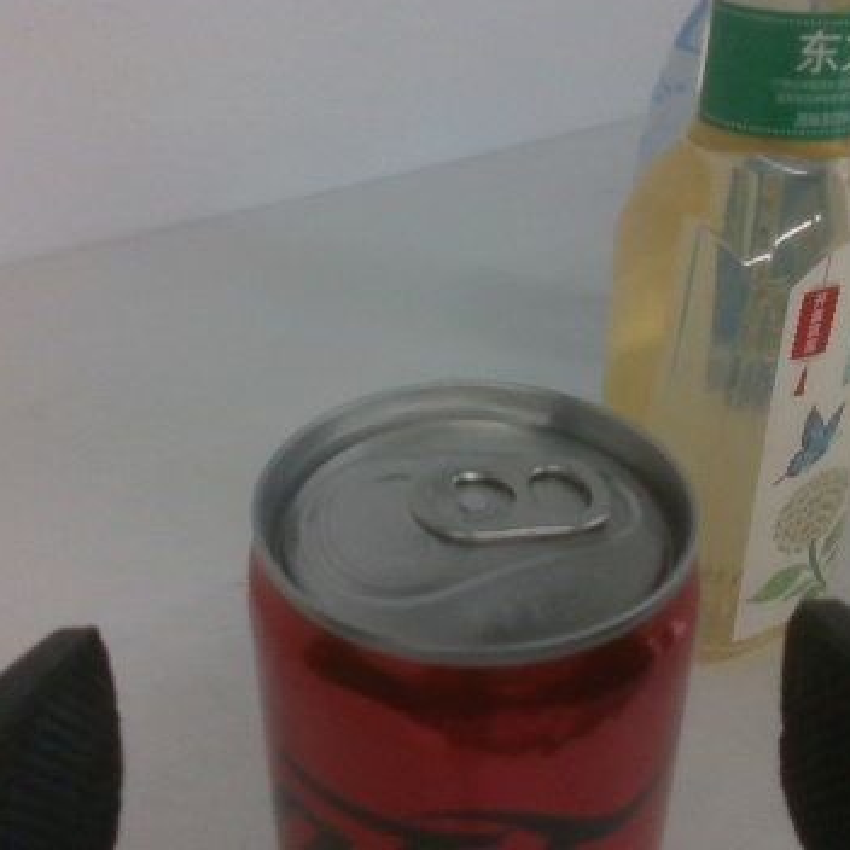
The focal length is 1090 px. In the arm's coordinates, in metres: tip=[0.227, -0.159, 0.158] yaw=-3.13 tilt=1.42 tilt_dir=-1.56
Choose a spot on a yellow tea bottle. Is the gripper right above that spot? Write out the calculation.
Yellow tea bottle: at (766, 225)
Going straight down, the gripper lands: below the image
Offset right in the image ≈ 0.076 m
Offset up in the image ≈ 0.150 m
Image right, in the arm's axes = (cos(yaw), sin(yaw)) = (cos(-3.13), sin(-3.13)) = (-1.000, -0.012)
Image up, in the arm's axes = (-sin(yaw), cos(yaw)) = (0.012, -1.000)
Move = offset right * image right + offset up * image up = 0.076 * (-1.000, -0.012) + 0.150 * (0.012, -1.000) = (-0.074, -0.151) m
Goal = tip + move = (0.227, -0.159) + (-0.074, -0.151) = (0.153, -0.310) m
Length of the move = sqrt((-0.074)^2 + (-0.151)^2) = 0.168 m
Lined up (within 0.02 m)? 0.168 >= 0.02, so no
